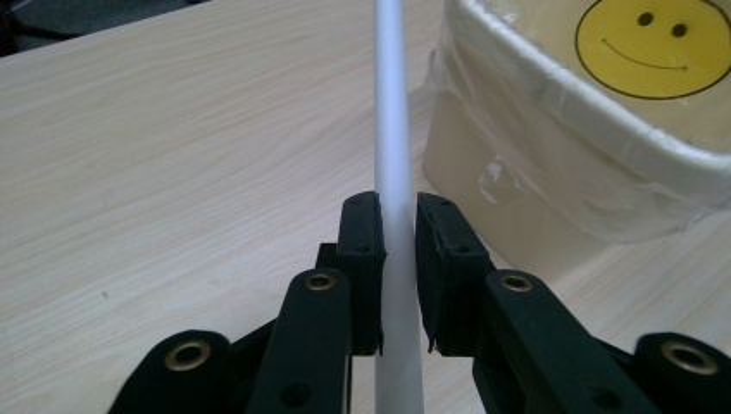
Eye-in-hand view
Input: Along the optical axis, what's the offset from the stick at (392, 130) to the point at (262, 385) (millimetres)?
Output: -83 millimetres
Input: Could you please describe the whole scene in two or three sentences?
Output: A black two-fingered gripper is closed around, or positioned either side of, a long white rod above a pale wood-grain surface. To the right is a beige bin lined with a clear plastic bag, with a yellow smiley face visible inside it. A dark area shows at the top left, beyond the edge of the surface.
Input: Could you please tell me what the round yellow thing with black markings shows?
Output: A smiley face
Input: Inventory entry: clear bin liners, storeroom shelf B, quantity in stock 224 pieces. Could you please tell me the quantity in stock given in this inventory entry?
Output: 224 pieces
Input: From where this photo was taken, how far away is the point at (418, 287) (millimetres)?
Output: 101 millimetres
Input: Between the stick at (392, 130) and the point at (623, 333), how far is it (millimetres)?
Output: 231 millimetres
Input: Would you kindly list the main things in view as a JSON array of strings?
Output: ["black gripper fingers", "white rod", "beige bin", "clear plastic liner", "yellow smiley face", "pale wood-grain surface"]
